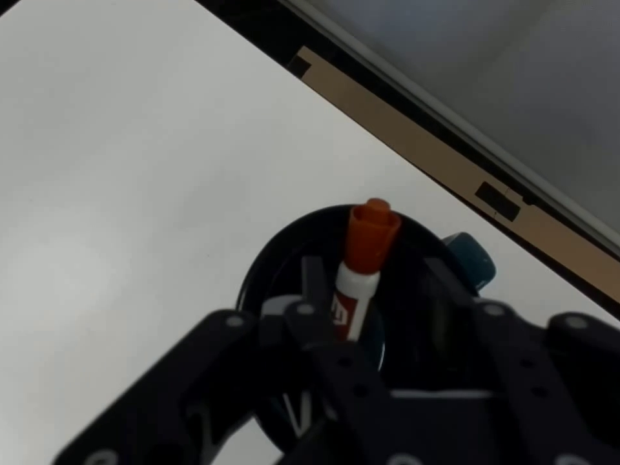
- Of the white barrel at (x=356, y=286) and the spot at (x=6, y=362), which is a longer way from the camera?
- the spot at (x=6, y=362)
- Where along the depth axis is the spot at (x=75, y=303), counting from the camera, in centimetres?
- 23.9 cm
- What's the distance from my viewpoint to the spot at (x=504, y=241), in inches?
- 12.3 in
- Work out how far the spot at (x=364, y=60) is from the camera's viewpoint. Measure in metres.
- 1.217 m
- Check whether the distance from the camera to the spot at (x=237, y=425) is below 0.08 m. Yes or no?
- no
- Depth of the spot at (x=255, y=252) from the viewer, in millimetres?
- 269 mm
